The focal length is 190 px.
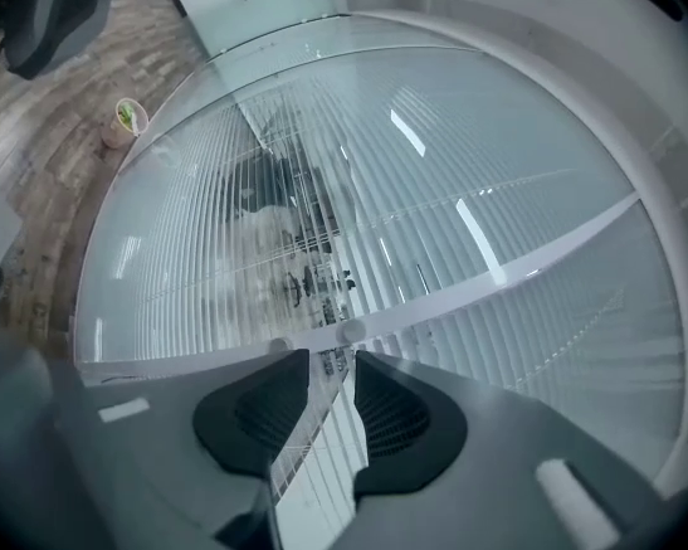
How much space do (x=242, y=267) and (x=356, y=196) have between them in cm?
24.0

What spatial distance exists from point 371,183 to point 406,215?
0.09m

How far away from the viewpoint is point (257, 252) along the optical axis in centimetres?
31.7

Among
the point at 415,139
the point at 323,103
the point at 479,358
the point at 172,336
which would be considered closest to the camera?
the point at 479,358

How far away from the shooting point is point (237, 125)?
465mm

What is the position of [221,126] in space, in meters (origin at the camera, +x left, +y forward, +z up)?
(0.428, 0.483, 0.520)

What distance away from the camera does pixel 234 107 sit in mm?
513

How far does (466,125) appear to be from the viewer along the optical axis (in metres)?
0.33

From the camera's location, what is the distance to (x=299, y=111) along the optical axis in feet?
1.40

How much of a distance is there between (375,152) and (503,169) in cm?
26.6

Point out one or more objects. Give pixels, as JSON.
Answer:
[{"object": "small knob", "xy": [347, 330]}]

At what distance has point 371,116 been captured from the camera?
0.38m

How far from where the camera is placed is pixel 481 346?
0.20 meters

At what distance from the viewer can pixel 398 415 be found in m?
0.07

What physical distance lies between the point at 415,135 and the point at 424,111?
0.366 ft

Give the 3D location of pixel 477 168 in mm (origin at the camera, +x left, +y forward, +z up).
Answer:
(-261, 294, 204)

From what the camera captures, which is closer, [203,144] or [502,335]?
[502,335]

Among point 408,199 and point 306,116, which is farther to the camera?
point 306,116
